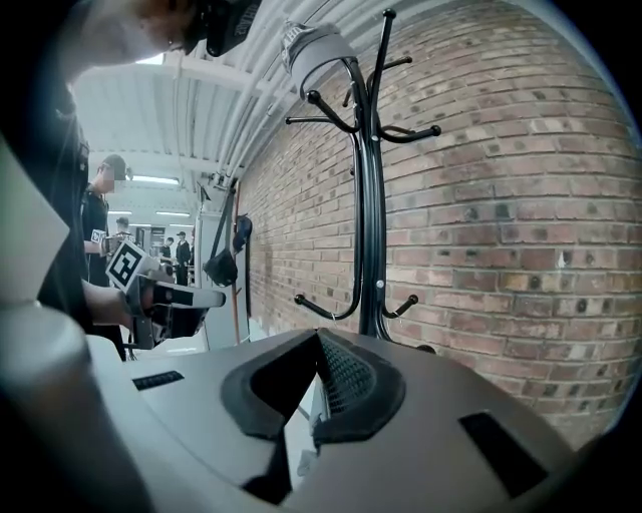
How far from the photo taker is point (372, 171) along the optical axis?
225mm

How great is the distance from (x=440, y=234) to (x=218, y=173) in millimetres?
2967

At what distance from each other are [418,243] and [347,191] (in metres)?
0.373

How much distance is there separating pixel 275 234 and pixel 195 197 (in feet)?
13.240

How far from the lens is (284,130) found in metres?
1.154

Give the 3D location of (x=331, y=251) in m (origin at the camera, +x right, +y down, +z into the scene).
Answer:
(0.053, -0.015, 0.709)

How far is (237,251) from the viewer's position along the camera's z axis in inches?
41.04

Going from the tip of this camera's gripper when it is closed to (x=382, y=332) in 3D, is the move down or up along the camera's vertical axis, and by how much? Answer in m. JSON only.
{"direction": "down", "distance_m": 0.058}

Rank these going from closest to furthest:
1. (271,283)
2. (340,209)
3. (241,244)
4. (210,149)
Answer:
1. (340,209)
2. (241,244)
3. (271,283)
4. (210,149)

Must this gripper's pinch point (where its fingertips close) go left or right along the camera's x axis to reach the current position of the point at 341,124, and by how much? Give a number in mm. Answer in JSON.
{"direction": "right", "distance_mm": 44}

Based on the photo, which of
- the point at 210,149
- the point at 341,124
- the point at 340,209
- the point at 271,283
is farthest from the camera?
the point at 210,149

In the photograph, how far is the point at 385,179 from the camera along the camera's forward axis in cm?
49.5

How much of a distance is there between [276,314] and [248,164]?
2199 millimetres

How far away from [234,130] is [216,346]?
244.0cm

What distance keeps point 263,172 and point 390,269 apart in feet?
5.329

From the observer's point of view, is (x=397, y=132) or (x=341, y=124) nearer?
(x=341, y=124)

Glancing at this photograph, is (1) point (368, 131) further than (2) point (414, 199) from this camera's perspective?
No

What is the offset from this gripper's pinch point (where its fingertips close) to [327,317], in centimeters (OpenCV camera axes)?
(2.0, 6.1, 16.1)

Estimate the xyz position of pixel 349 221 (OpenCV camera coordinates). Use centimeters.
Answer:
(12.4, -14.2, 62.7)

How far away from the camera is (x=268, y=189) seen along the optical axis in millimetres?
1335

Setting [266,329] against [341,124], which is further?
[266,329]

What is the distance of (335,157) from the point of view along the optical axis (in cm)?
68.3

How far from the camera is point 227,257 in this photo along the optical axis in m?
0.918

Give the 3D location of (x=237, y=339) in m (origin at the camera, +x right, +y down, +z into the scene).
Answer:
(-0.670, 0.680, 1.048)

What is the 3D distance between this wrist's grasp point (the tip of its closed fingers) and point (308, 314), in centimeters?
79.3

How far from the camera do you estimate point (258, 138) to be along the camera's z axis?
148.7 centimetres

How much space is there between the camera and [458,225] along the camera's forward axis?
329 millimetres
